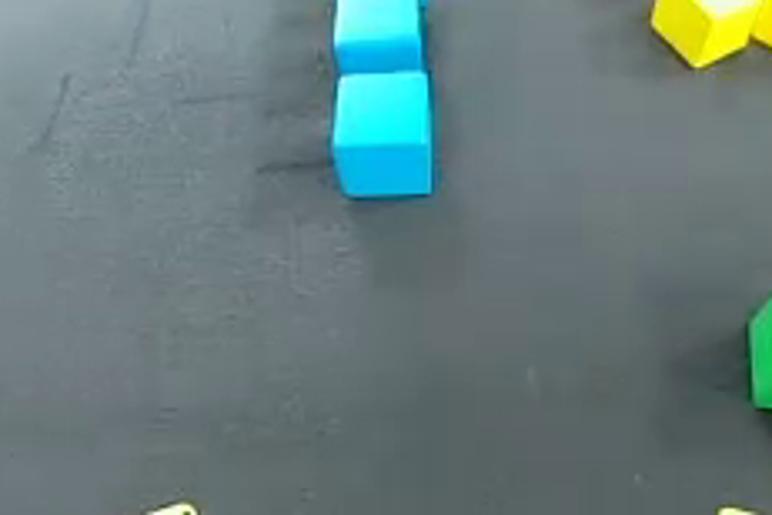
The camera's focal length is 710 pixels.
Give your best guess for how wide the blue cube at 379,112 is.
Approximately 3.1 centimeters
